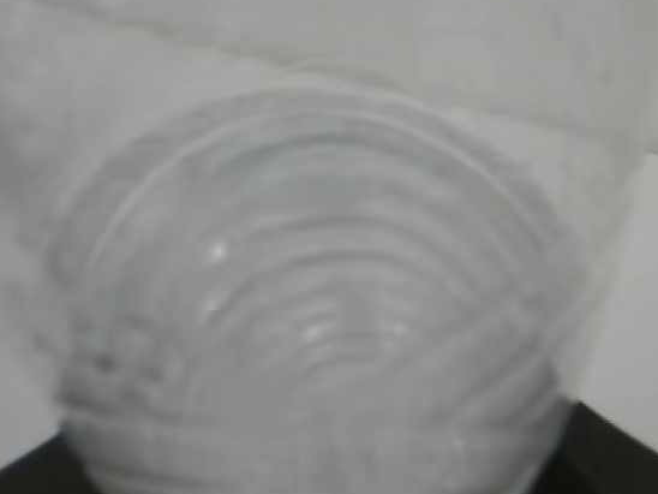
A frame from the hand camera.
Which one is more in the foreground, the surface at x=528, y=483 or the surface at x=579, y=147?
surface at x=528, y=483
Need depth of the surface at x=644, y=462 from the camera. (in centimeters) No need to be exact. Digits only.
7
Judge whether the surface at x=39, y=417 lies more than 19 centimeters away from the camera. Answer yes or no.
yes
Camera distance of the surface at x=615, y=108? (in centimeters) No need to be exact. Digits only.
40
Taking depth into account, what's the distance between the surface at x=556, y=124 and the surface at x=528, y=483? (in centimeters) No need to be exact. Digits only.
37
What's the distance from my viewpoint to the surface at x=496, y=447? (in centimeters) No need to be exact. Digits only.
10
What's the 3D distance the surface at x=496, y=447 to the surface at x=39, y=417? (in centimeters) No need to be exact. Digits only.
22
Estimate the distance between the camera and the surface at x=556, y=124. (in centimeters) No need to be exact. Digits only.
41
